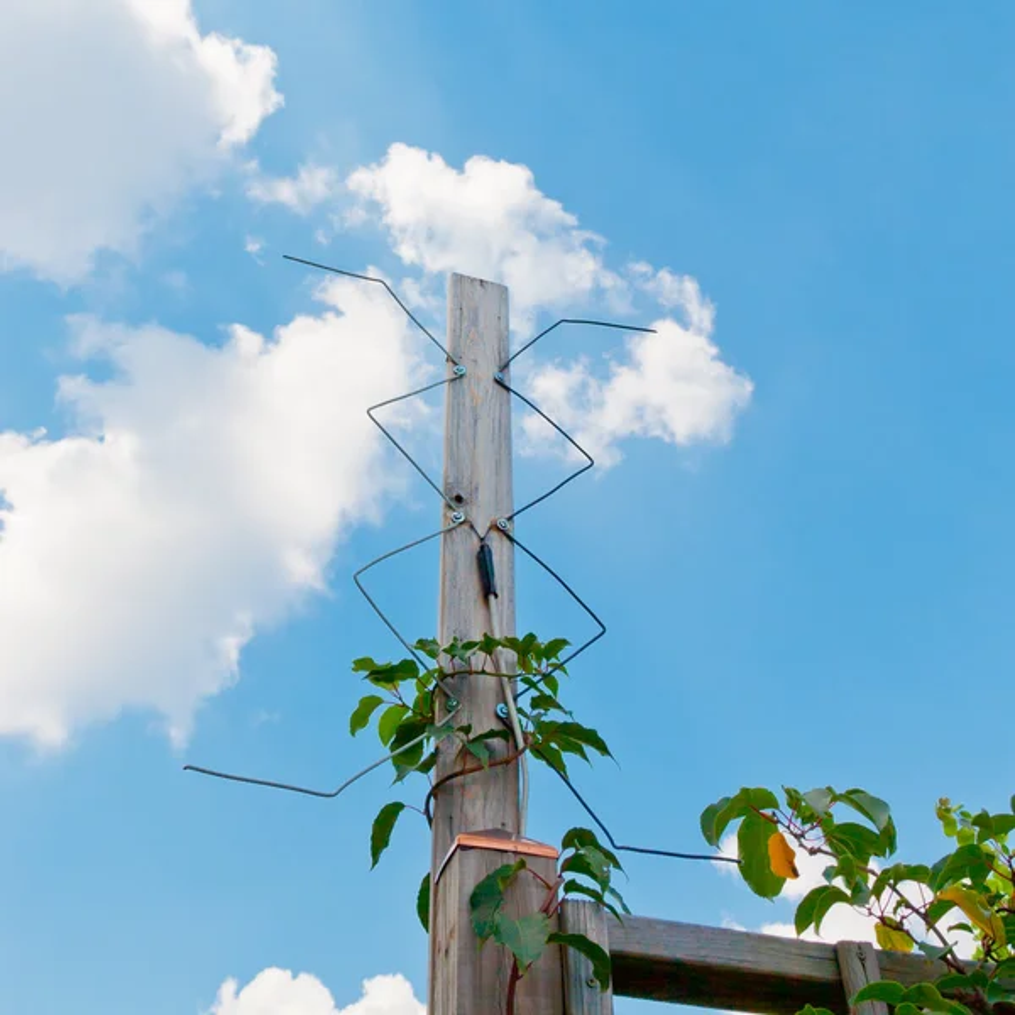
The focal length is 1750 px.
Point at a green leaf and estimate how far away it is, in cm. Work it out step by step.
Location: (757, 856)
Edge pixels: (750, 812), (765, 897)
Span in pixels = √((765 − 750)² + (897 − 812)²) = 86 px
Actual span ≈ 10.1 cm
Depth = focal length × actual span / span in pixels = 1750 × 10.1 / 86 = 205.5 cm
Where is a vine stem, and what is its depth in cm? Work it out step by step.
Location: (904, 900)
Edge pixels: (760, 812), (965, 966)
Span in pixels = √((965 − 760)² + (966 − 812)²) = 256 px
Actual span ≈ 29.8 cm
Depth = focal length × actual span / span in pixels = 1750 × 29.8 / 256 = 203.7 cm
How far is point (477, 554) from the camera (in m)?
2.459
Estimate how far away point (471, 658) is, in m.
2.351
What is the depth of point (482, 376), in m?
2.697
